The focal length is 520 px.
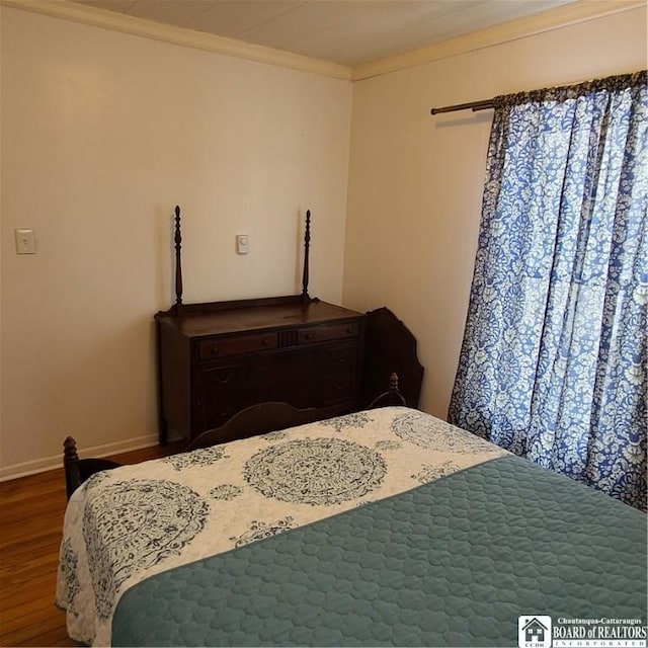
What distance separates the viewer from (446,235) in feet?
9.61

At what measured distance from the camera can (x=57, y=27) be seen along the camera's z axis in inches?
96.0

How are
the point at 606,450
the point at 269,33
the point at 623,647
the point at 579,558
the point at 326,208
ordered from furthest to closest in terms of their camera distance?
1. the point at 326,208
2. the point at 269,33
3. the point at 606,450
4. the point at 579,558
5. the point at 623,647

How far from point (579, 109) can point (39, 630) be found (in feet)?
9.30

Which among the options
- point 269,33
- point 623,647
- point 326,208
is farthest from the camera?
point 326,208

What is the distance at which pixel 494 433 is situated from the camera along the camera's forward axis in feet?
8.77

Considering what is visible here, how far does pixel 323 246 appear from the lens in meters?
3.55

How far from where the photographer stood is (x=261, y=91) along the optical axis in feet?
10.0

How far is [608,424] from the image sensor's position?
2189mm

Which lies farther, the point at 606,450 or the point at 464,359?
the point at 464,359

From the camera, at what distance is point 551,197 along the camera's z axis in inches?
91.6

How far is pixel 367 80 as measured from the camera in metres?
3.31

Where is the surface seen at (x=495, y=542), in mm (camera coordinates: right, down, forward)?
(438, 556, 1336)

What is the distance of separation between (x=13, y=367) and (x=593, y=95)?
2.93 m

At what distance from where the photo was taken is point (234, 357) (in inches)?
108

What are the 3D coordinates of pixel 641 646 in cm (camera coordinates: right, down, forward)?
(64, 65, 106)

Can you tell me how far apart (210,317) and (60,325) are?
77cm

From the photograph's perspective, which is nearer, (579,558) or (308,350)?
(579,558)

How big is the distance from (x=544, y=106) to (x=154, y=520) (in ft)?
7.38

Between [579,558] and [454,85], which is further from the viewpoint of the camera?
[454,85]

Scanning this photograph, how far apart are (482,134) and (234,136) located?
1.38m

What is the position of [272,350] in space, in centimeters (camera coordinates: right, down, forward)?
(-28, 15, 286)

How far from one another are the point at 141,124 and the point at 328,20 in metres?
1.08
